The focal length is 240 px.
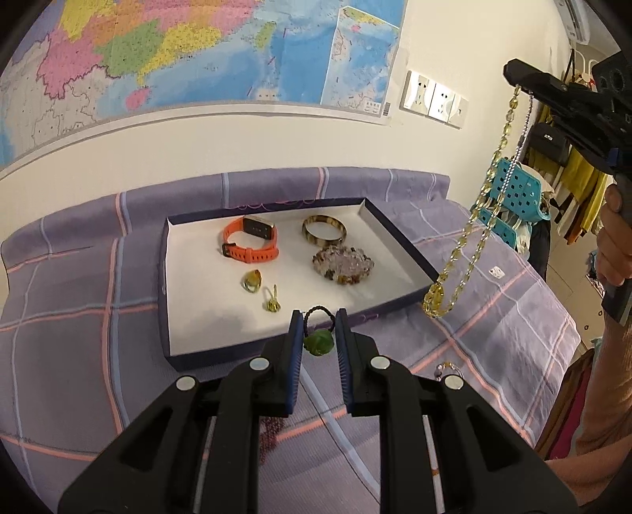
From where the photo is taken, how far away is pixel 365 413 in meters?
0.066

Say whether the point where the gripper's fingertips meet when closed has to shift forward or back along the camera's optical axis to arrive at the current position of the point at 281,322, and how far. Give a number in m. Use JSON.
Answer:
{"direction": "forward", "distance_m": 0.092}

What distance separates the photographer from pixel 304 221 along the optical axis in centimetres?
33.2

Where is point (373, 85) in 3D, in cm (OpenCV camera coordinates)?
(10.1, -30.3, 34.8)

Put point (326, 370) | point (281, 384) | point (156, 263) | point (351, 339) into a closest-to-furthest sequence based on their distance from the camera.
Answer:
point (281, 384), point (351, 339), point (326, 370), point (156, 263)

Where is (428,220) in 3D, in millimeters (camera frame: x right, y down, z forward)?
(212, -67, 426)

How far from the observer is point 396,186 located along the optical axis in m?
0.507

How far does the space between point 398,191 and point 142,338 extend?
0.539m

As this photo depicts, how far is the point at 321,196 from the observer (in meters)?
0.435

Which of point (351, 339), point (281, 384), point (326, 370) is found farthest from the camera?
point (326, 370)

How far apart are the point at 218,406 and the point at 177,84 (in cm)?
35.1

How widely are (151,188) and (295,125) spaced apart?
0.242m

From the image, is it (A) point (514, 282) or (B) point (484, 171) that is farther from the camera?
(B) point (484, 171)

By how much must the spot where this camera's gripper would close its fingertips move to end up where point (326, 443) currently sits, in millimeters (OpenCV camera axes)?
(7, 109, 15)

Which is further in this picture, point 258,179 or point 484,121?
point 484,121

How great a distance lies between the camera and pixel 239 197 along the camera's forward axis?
14.00 inches

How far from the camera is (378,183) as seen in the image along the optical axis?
0.478 meters

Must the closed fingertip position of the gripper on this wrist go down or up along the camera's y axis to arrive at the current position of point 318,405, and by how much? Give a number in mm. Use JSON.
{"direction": "down", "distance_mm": 86}

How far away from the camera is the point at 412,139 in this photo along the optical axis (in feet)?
1.557

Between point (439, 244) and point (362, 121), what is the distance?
0.260m

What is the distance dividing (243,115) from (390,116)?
0.930 ft

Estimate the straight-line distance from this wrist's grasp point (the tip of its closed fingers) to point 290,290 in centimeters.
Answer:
12.5

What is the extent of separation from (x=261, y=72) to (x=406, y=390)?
37.4 centimetres

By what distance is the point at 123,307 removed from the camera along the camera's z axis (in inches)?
7.40

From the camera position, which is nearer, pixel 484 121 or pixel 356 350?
pixel 356 350

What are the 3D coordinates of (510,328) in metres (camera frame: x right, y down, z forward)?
(0.278, 0.105, 0.255)

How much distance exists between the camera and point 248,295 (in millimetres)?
237
